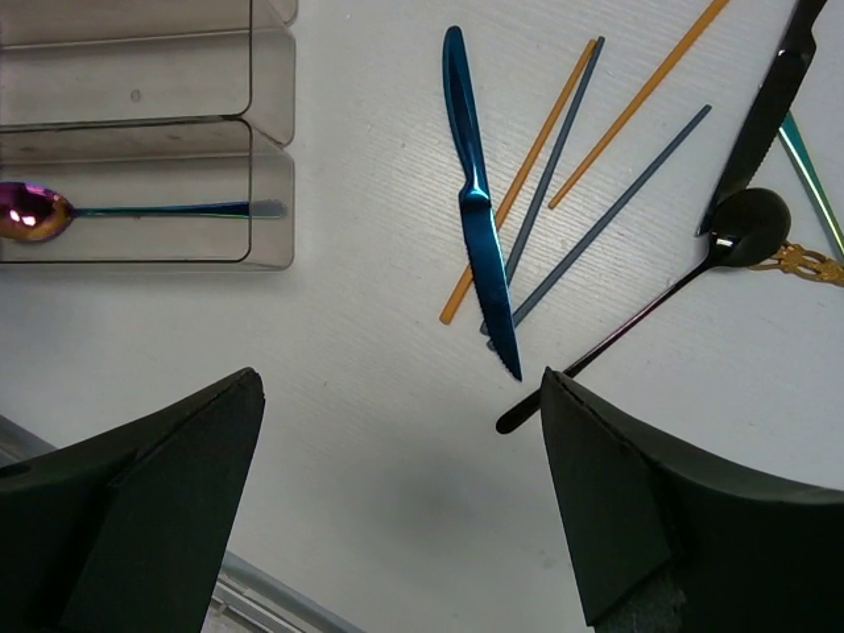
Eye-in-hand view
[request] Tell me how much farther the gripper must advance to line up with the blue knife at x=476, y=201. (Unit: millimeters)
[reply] 174 mm.
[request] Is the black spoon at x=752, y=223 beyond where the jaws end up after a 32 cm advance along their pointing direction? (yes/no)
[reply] No.
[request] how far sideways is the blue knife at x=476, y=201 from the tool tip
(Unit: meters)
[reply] 0.038 m right.
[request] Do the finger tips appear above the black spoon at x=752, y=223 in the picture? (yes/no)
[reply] No.
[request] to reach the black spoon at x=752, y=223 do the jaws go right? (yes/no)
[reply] Yes.
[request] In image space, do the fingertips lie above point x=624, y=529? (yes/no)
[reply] Yes.
